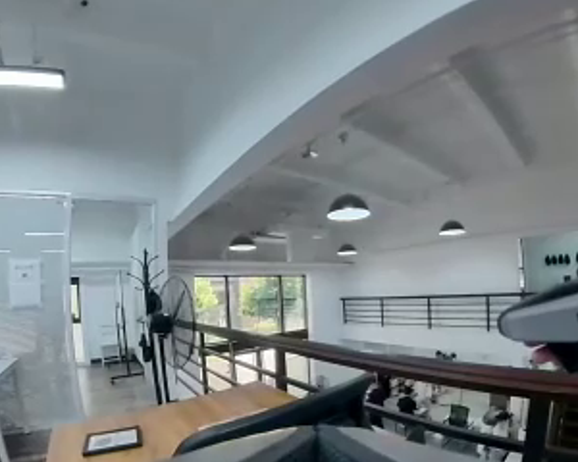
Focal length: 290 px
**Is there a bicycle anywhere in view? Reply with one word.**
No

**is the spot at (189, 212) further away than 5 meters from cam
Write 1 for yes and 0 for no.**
0

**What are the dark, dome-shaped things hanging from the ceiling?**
They are pendant lamps.

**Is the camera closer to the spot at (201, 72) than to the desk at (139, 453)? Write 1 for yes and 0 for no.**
0

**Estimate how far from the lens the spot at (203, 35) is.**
It's 2.40 meters away.

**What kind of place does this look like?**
It looks like an upper level of an office, overlooking a work area below.

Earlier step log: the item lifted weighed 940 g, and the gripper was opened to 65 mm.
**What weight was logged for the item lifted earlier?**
940 g

